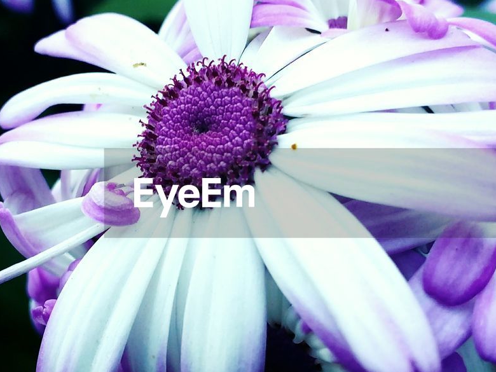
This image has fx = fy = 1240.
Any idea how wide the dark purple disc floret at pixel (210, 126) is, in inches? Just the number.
0.4

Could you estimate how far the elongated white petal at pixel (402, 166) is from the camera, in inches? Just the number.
3.9

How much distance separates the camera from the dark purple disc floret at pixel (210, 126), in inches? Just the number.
4.5

